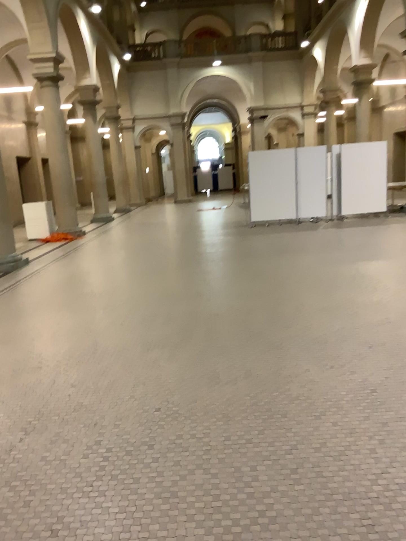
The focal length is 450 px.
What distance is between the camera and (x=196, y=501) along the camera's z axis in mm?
2084

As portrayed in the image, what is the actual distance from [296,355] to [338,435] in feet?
3.65

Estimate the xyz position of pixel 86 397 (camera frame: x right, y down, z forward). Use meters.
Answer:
(-0.80, 0.92, 3.12)

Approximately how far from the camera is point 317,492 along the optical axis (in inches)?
81.5

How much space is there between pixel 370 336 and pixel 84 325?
9.06 feet

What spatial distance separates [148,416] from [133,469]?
1.66ft

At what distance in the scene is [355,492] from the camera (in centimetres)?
206

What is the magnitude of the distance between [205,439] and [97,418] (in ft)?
2.43

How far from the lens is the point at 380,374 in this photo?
3152 millimetres

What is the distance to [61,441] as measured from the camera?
2615mm

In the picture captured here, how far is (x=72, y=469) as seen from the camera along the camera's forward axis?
2361 millimetres

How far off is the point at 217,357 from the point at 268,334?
645 mm

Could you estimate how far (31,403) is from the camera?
310 cm

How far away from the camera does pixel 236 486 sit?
2.15m

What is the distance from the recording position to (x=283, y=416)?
272 centimetres

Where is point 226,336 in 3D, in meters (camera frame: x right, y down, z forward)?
(0.22, 0.65, 4.08)

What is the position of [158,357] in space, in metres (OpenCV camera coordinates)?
(-0.36, 0.76, 3.71)
